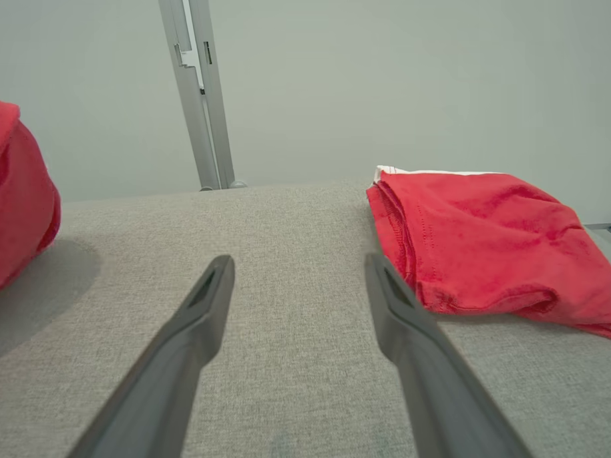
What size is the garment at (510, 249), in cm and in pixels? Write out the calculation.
True span ≈ 15.6 cm
Edges: (377, 228), (609, 265)
Span in the image = √((609 − 377)² + (265 − 228)²) = 235 px
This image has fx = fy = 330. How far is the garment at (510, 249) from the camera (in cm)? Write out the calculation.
Distance from the camera = focal length × true span / span in the image = 330 × 15.6 / 235 = 21.9 cm
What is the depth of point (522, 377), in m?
0.18
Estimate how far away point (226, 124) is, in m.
0.64
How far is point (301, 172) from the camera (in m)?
0.71
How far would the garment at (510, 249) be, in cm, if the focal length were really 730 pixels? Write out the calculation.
Distance from the camera = focal length × true span / span in the image = 730 × 15.6 / 235 = 48.5 cm
